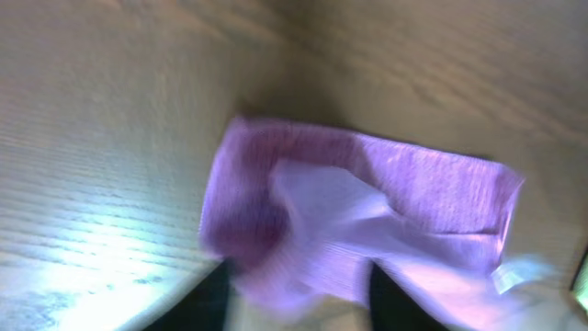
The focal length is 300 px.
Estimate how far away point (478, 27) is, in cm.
29.3
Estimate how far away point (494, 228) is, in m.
0.31
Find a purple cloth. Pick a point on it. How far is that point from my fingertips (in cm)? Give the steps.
Where the fingertips would meet: at (293, 271), depth ≈ 9.5 cm
Purple cloth: at (450, 192), depth ≈ 29.0 cm
Forward = object depth − fingertip depth = 29.0 − 9.5 = 19.5 cm
Right of the fingertips ≈ 15.1 cm
Down from the fingertips ≈ -0.8 cm
Straight-line distance = √(forward² + right² + down²) = √(19.5² + 15.1² + (-0.8)²) = 24.7 cm
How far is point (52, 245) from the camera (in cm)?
19.5
